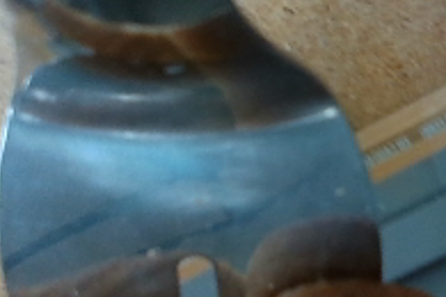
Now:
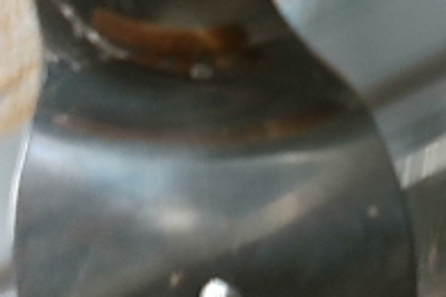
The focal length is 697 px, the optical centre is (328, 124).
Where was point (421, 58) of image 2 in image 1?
out of view
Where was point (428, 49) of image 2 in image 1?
out of view
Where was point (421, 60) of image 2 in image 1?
out of view
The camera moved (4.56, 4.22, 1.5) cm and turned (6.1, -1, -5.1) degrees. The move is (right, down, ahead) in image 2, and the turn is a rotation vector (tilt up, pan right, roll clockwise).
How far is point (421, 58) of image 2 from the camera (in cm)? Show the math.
Match in image 1: out of view, so can't triangulate
Depth by eye: about 13.3 cm
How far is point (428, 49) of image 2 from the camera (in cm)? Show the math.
Match in image 1: out of view, so can't triangulate
Depth by eye: about 13.2 cm
